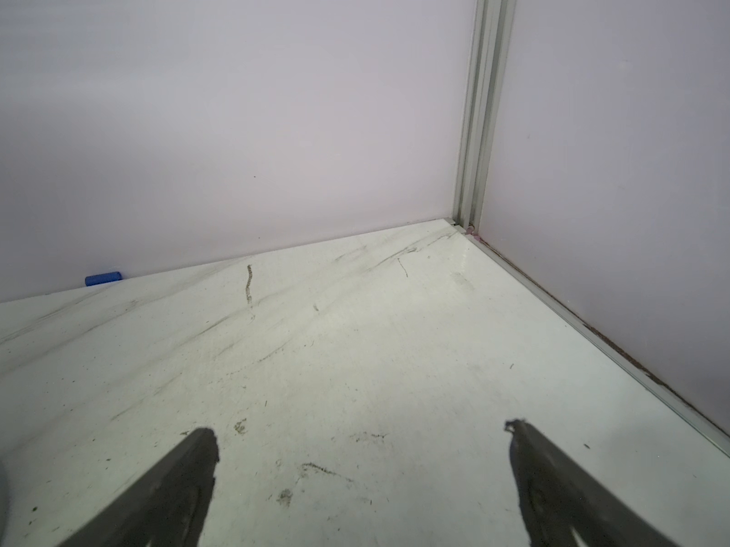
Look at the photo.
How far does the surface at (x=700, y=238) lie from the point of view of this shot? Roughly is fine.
24 centimetres.

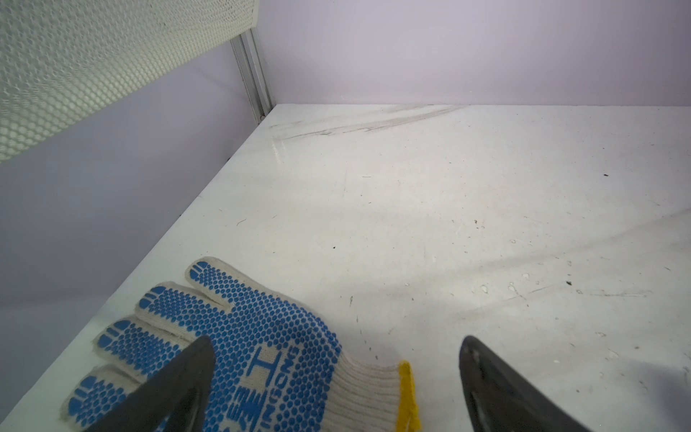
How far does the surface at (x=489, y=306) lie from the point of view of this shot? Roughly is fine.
17 centimetres.

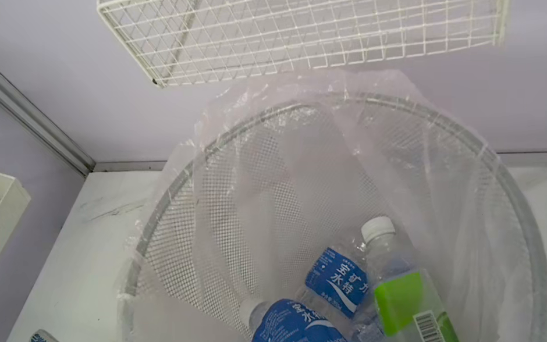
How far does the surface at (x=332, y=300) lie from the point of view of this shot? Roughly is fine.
39 centimetres.

